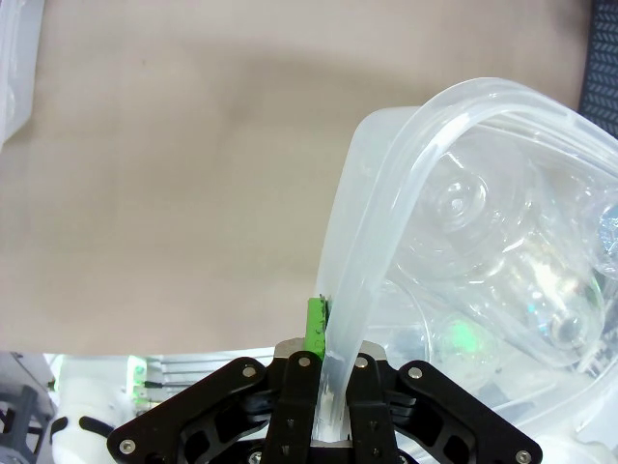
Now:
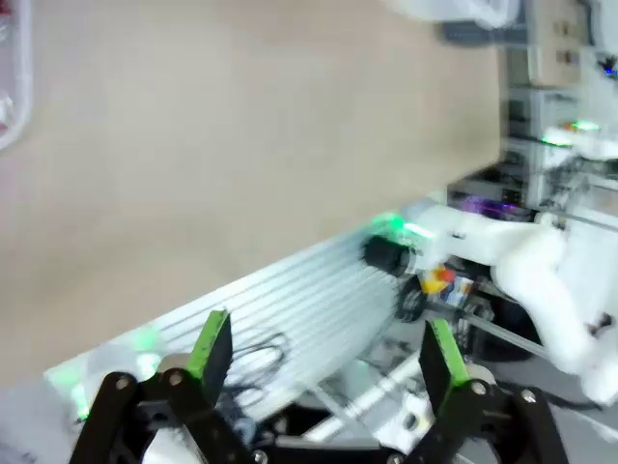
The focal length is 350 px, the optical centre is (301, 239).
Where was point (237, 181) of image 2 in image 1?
[270, 265]
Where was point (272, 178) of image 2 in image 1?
[315, 270]
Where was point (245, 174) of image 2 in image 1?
[284, 260]
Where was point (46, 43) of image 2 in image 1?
[76, 33]
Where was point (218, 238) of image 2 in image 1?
[228, 315]
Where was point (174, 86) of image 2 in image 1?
[226, 135]
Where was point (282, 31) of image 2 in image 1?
[395, 98]
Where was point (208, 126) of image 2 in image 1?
[255, 195]
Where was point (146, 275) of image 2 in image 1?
[135, 326]
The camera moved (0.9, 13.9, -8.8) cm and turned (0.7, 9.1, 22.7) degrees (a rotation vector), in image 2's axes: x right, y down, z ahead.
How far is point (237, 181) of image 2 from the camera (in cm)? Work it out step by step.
Match in image 1: (270, 265)
Lens distortion: small
Without the rotation = (270, 265) rotated by (-0.7, -9.1, -22.7) degrees = (228, 291)
Parallax in y = 291 − 181 = 110 px
Pixels from centre = 291 − 239 = 52 px
Depth = (focal length × move down − pixels from centre × move ahead) ÷ parallax = (350 × 13.9 − 52 × (-8.8)) ÷ 110 = (4865 − (-457.6)) ÷ 110 = 5322.6 ÷ 110 = 48.4 cm
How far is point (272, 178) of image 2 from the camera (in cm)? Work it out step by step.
Match in image 1: (315, 270)
Lens distortion: small
Without the rotation = (315, 270) rotated by (-0.7, -9.1, -22.7) degrees = (272, 277)
Parallax in y = 277 − 178 = 99 px
Pixels from centre = 277 − 239 = 38 px
Depth = (focal length × move down − pixels from centre × move ahead) ÷ parallax = (350 × 13.9 − 38 × (-8.8)) ÷ 99 = (4865 − (-334.4)) ÷ 99 = 5199.4 ÷ 99 = 52.5 cm
